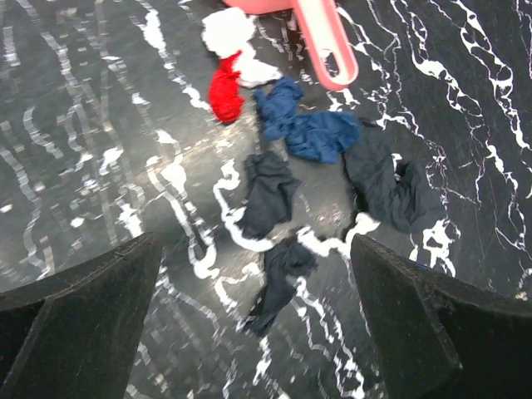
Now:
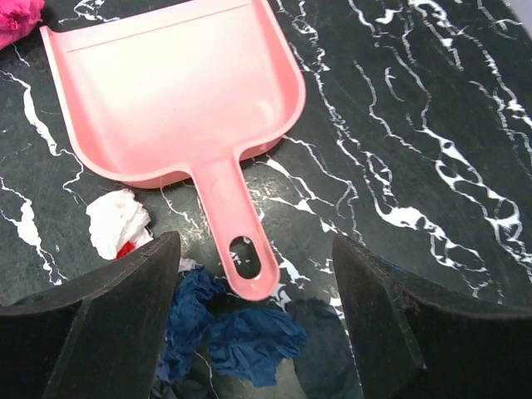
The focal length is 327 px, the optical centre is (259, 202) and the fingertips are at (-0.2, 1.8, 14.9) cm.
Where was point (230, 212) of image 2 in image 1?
[321, 26]
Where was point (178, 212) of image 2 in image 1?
[268, 38]
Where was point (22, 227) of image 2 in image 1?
[147, 32]
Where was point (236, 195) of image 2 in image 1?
[326, 16]
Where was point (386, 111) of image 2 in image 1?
out of view
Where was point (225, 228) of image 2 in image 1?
[317, 38]
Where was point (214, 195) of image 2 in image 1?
[311, 13]
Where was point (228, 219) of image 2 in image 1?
[319, 31]
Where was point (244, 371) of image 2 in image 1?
[316, 149]
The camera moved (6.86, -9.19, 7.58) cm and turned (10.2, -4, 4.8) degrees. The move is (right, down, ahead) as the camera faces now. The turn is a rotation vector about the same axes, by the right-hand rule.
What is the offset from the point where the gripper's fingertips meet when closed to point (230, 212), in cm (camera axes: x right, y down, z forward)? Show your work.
In image 1: (321, 26)
Lens distortion: small
Corrected for the turn = (321, 26) rotated by (-10.2, 4, -4.8) degrees = (328, 88)
Shift in y = 88 - 212 = -124 px
Pixels from centre = 88 - 202 = -114 px
Depth = (focal length * move down - pixels from centre * move ahead) / shift = (327 * (-9.19) - (-114) * 7.58) / (-124) = (-3005.13 - (-864.12)) / (-124) = -2141.01 / (-124) = 17.3 cm
Right of the camera = (x - centre x) * depth / focal length = (230 - 259) * 17.3 / 327 = -1.5 cm
Down from the camera = (y - centre y) * depth / focal length = (212 - 202) * 17.3 / 327 = 0.5 cm
Offset = (right, down, depth) - fingertips = (-1.5, 0.5, 17.3) - (-0.2, 1.8, 14.9) = (-1.3, -1.3, 2.4) cm
Between the fingers? no
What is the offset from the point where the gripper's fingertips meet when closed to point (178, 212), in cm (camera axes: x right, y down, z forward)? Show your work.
In image 1: (268, 38)
Lens distortion: small
Corrected for the turn = (268, 38) rotated by (-10.2, 4, -4.8) degrees = (279, 104)
Shift in y = 104 - 212 = -108 px
Pixels from centre = 104 - 202 = -98 px
Depth = (focal length * move down - pixels from centre * move ahead) / shift = (327 * (-9.19) - (-98) * 7.58) / (-108) = (-3005.13 - (-742.84)) / (-108) = -2262.29 / (-108) = 20.9 cm
Right of the camera = (x - centre x) * depth / focal length = (178 - 259) * 20.9 / 327 = -5.2 cm
Down from the camera = (y - centre y) * depth / focal length = (212 - 202) * 20.9 / 327 = 0.6 cm
Offset = (right, down, depth) - fingertips = (-5.2, 0.6, 20.9) - (-0.2, 1.8, 14.9) = (-5.0, -1.2, 6.0) cm
Between the fingers? no
